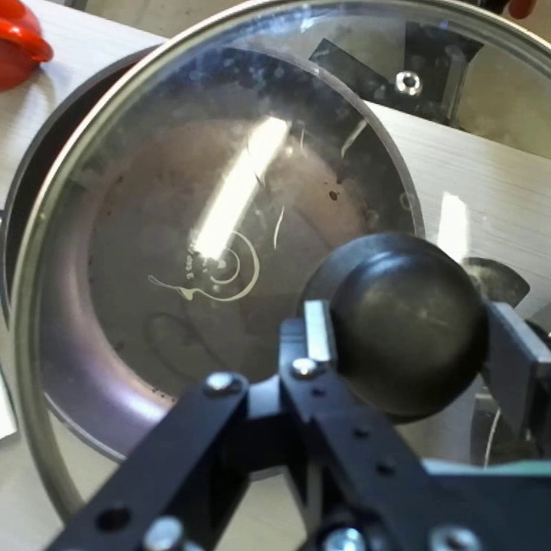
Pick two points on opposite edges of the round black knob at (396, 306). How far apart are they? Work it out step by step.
Actual size ≈ 5.5 cm
Opposite edges: (363, 237), (445, 406)
Apparent size = √((445 − 363)² + (406 − 237)²) = 188 px
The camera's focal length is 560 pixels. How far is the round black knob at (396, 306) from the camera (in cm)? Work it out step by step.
Distance = focal length × actual size ÷ apparent size = 560 × 5.5 ÷ 188 = 16.4 cm
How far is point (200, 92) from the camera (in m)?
0.212
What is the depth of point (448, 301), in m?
0.158
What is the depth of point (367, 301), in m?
0.157
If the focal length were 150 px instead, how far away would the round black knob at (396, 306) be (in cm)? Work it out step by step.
Distance = focal length × actual size ÷ apparent size = 150 × 5.5 ÷ 188 = 4.4 cm
